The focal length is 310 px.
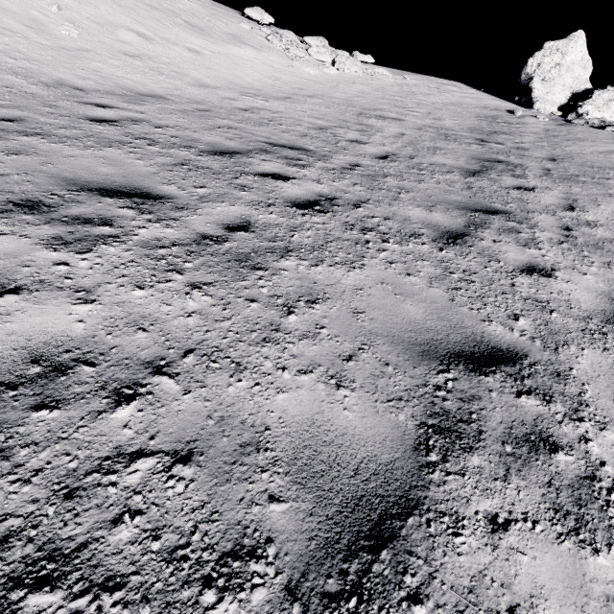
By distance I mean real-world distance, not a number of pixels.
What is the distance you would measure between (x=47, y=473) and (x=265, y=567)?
1.08 metres

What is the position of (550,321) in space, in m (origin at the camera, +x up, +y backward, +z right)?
(-0.16, -3.24, 2.57)

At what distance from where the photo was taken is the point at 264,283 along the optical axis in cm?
286

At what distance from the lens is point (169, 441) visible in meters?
1.62

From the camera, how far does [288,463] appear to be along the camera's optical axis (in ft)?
5.40

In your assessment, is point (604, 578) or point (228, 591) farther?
point (604, 578)

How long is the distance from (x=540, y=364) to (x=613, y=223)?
5.71m

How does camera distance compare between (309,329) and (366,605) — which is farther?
(309,329)

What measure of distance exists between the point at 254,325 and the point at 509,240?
4.40 m

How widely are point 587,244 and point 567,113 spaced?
13720mm

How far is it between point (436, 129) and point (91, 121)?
10.3 metres

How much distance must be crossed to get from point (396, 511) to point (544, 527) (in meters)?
0.82

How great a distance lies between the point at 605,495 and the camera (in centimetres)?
184

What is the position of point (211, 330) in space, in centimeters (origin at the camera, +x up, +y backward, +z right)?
(-17, -229, -71)

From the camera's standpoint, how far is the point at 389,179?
6227 mm

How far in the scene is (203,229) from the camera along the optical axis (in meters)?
3.36

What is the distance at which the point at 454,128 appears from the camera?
1127 cm

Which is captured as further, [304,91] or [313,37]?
[313,37]

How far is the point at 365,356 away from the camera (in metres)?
2.36

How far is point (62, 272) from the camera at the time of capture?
241cm

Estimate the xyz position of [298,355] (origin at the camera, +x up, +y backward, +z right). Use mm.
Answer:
(-355, -2250, -60)

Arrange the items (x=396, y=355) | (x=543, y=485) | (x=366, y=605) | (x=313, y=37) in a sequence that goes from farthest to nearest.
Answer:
(x=313, y=37)
(x=396, y=355)
(x=543, y=485)
(x=366, y=605)

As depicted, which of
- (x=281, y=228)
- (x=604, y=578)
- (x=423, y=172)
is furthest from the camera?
(x=423, y=172)
